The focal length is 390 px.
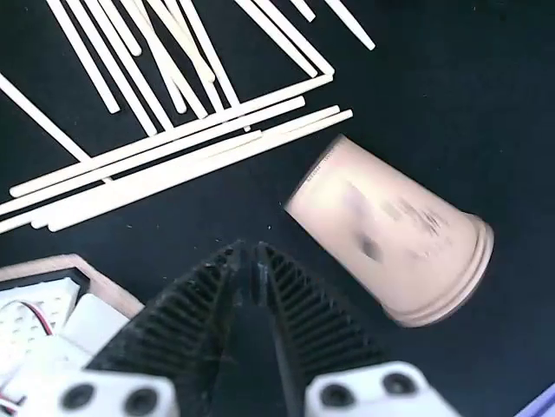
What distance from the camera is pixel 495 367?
32.2cm

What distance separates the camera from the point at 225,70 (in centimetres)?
22.3

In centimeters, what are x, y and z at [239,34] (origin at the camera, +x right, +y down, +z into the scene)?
(-1.8, -9.3, 21.9)

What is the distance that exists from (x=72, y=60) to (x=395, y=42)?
181 millimetres

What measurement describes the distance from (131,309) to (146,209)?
0.072 metres

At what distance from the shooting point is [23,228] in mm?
236

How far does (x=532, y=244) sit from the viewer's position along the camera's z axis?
0.953 ft

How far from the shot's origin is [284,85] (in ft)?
0.756

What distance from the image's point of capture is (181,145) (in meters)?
0.231

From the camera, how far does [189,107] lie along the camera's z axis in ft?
0.740

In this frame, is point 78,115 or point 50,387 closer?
point 50,387

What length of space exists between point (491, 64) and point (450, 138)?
0.049 metres

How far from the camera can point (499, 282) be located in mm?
296

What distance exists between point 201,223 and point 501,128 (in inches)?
8.05

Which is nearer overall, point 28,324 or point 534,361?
point 28,324

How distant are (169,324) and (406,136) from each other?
0.203 meters

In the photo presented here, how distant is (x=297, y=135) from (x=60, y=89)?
0.134m

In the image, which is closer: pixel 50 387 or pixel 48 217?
pixel 50 387

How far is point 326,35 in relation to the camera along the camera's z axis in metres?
0.225

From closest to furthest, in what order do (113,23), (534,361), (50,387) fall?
(50,387) < (113,23) < (534,361)

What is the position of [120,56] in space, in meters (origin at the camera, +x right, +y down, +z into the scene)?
(-0.082, -0.079, 0.212)

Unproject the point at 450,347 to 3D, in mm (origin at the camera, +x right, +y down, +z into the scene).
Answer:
(139, 113, 309)

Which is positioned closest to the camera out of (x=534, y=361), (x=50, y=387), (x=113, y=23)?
(x=50, y=387)
